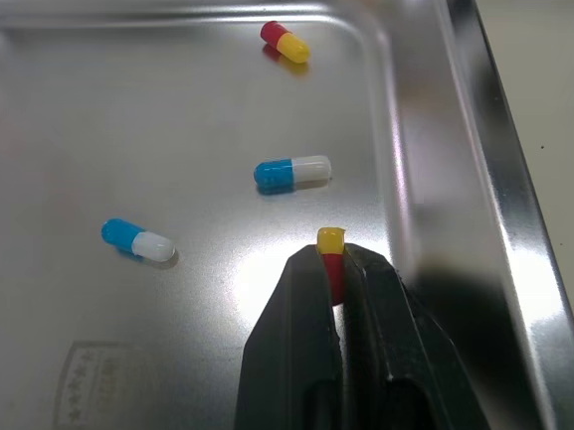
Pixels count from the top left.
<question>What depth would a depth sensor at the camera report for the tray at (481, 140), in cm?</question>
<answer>9.3</answer>
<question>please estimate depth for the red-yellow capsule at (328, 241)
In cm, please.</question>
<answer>10.6</answer>
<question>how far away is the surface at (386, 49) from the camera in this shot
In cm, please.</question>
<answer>13.5</answer>
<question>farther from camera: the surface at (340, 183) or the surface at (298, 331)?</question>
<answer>surface at (340, 183)</answer>
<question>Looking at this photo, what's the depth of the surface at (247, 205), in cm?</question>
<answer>11.9</answer>
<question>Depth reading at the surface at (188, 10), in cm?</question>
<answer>15.0</answer>
